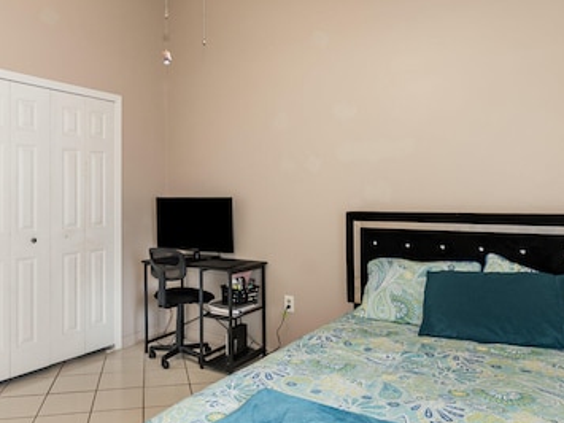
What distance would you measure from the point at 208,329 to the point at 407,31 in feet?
8.84

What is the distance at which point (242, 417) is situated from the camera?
4.72 ft

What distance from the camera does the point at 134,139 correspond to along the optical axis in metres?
4.08

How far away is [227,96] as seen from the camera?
13.4 ft

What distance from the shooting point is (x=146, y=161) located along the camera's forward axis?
421 cm

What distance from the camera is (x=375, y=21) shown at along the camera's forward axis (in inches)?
139

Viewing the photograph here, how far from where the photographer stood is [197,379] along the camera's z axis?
337cm

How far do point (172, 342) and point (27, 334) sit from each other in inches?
50.1

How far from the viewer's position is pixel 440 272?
2.76 metres

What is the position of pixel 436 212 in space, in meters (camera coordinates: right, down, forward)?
(0.96, 0.01, 3.33)

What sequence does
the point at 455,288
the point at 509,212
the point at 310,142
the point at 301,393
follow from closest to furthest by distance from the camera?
the point at 301,393, the point at 455,288, the point at 509,212, the point at 310,142

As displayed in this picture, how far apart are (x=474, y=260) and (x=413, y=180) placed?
0.63m

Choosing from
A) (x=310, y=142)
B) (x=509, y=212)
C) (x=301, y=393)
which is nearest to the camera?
(x=301, y=393)

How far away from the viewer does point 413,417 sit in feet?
5.06

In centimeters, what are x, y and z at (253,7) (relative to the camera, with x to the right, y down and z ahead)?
(-24, -157, 396)

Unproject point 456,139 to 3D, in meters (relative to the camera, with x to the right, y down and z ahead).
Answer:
(1.07, -0.44, 3.30)

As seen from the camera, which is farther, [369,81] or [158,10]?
[158,10]

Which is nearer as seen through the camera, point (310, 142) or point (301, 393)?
point (301, 393)

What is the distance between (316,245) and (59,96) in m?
2.13

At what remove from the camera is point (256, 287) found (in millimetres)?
3889

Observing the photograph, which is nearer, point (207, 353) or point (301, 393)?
point (301, 393)

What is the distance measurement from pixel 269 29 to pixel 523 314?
2642mm

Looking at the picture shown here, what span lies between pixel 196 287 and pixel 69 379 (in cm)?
133
